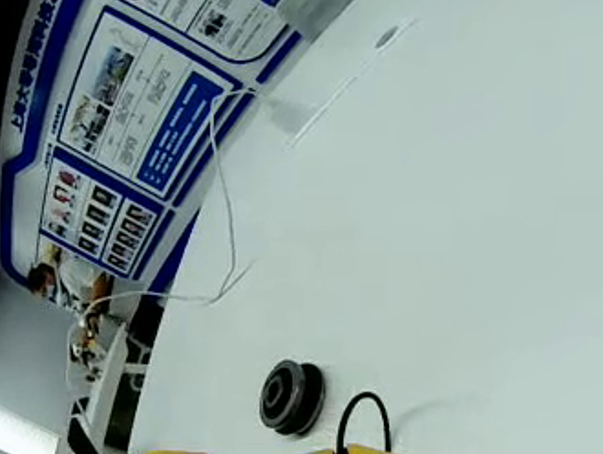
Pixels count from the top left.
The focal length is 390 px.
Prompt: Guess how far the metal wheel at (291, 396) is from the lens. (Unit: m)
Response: ~0.19 metres.

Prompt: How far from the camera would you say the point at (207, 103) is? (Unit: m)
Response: ~2.32 metres.

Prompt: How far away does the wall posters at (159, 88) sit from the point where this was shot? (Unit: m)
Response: ~2.24 metres.

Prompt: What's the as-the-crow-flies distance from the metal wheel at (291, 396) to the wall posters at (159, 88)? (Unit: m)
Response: ~2.44 metres.

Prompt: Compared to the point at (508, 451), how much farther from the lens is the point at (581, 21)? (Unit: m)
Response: ~0.06 metres.

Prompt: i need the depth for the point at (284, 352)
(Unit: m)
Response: ~0.26 metres.

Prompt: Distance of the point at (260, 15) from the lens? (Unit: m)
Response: ~1.94 metres.

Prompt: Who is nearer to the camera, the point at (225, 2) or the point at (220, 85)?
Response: The point at (225, 2).

